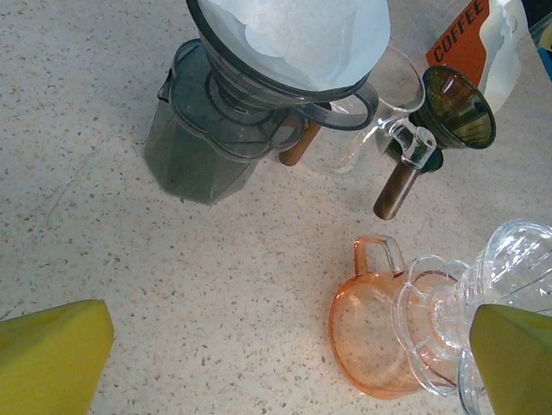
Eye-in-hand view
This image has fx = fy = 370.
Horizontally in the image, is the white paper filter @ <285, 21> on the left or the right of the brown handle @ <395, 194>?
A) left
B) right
A)
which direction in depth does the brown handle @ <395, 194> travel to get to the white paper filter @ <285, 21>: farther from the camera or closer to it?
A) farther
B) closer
B)
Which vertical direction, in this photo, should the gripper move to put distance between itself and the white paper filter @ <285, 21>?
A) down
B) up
A)
